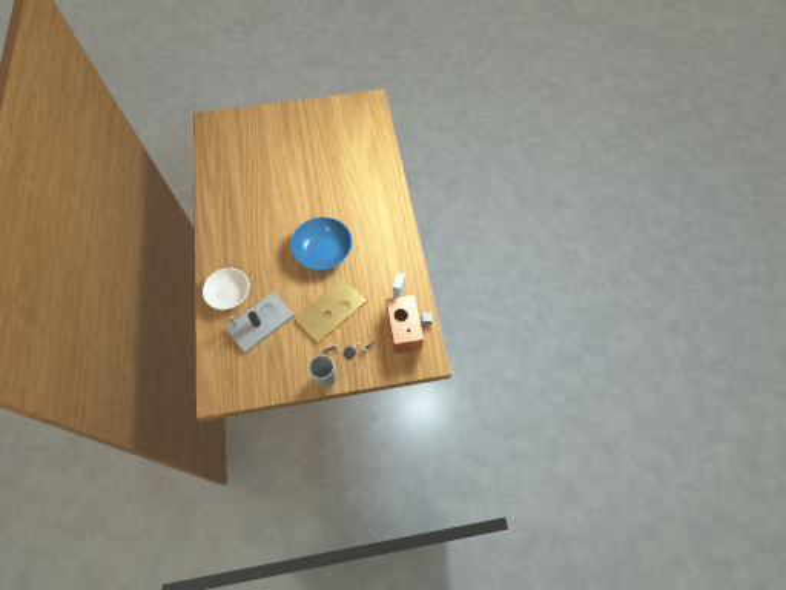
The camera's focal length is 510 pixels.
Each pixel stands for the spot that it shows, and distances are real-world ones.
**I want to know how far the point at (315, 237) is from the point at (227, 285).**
0.24 metres.

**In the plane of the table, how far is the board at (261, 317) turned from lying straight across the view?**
42 degrees.

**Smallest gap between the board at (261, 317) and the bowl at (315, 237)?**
0.09 metres.

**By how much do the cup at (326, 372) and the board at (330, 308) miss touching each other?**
0.06 metres.

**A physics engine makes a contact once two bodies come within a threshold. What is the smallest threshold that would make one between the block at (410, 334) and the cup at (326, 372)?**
0.14 metres.

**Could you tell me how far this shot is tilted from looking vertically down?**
26 degrees.

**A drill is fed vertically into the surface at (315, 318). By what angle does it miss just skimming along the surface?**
90 degrees.

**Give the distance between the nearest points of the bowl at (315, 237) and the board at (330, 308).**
0.03 metres.

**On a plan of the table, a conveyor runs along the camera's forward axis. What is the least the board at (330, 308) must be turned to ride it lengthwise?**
45 degrees.

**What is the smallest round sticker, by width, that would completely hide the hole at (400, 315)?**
0.03 metres.

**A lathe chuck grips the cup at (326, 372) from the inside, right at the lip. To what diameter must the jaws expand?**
0.05 metres.

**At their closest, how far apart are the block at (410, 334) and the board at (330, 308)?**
0.05 metres.

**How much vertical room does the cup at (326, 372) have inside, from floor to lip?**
0.08 metres.

